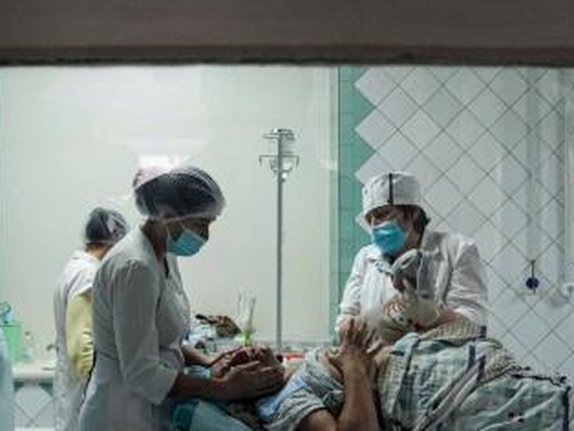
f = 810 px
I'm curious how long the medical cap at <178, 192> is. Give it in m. 0.259 meters
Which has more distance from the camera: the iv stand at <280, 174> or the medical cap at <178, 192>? the iv stand
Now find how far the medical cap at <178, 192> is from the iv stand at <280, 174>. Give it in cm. 113.2 centimeters
